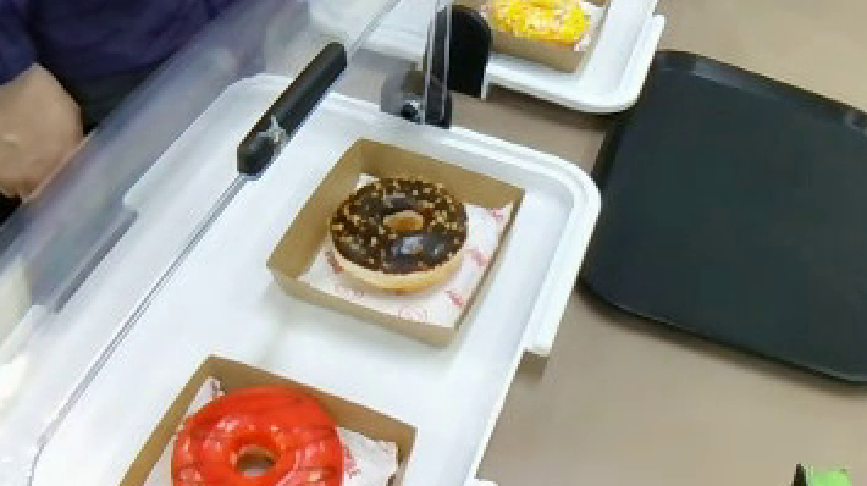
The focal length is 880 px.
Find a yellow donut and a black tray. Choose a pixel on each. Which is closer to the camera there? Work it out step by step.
Yellow donut: pixel (540, 13), depth: about 78.1 cm
Black tray: pixel (753, 228), depth: about 68.2 cm
Comparison: 68.2 < 78.1
Closer to the camera: black tray
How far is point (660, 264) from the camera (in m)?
0.639
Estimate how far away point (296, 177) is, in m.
0.635
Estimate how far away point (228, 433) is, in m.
0.447
